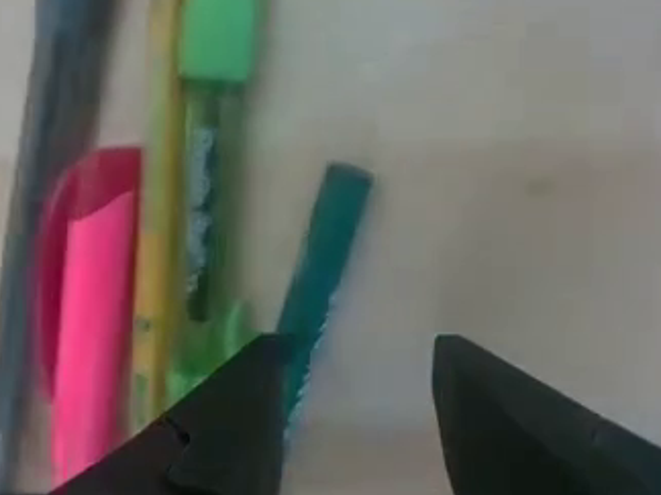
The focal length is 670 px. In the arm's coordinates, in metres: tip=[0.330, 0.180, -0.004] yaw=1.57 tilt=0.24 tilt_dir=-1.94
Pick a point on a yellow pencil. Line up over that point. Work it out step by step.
Yellow pencil: pixel (158, 310)
Going straight down, the gripper lands at: (369, 332)
Error right in the picture ~ -0.038 m
Error up in the picture ~ 0.004 m
Picture right, in the arm's axes = (cos(yaw), sin(yaw)) = (cos(1.57), sin(1.57)) = (0.001, 1.000)
Picture up, in the arm's axes = (-sin(yaw), cos(yaw)) = (-1.000, 0.001)
Move = error right * picture right + error up * picture up = -0.038 * (0.001, 1.000) + 0.004 * (-1.000, 0.001) = (-0.004, -0.038) m
Target = tip + move = (0.330, 0.180) + (-0.004, -0.038) = (0.326, 0.142) m
Length of the move = sqrt((-0.004)**2 + (-0.038)**2) = 0.038 m
Lined up before moving (within 0.02 m)? 0.038 >= 0.02, so no
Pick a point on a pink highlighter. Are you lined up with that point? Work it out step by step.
Pink highlighter: pixel (88, 221)
Going straight down, the gripper lands at: (369, 332)
Error right in the picture ~ -0.050 m
Error up in the picture ~ 0.020 m
Picture right, in the arm's axes = (cos(yaw), sin(yaw)) = (cos(1.57), sin(1.57)) = (0.001, 1.000)
Picture up, in the arm's axes = (-sin(yaw), cos(yaw)) = (-1.000, 0.001)
Move = error right * picture right + error up * picture up = -0.050 * (0.001, 1.000) + 0.020 * (-1.000, 0.001) = (-0.020, -0.050) m
Target = tip + move = (0.330, 0.180) + (-0.020, -0.050) = (0.310, 0.130) m
Length of the move = sqrt((-0.020)**2 + (-0.050)**2) = 0.054 m
Lined up (within 0.02 m)? 0.054 >= 0.02, so no
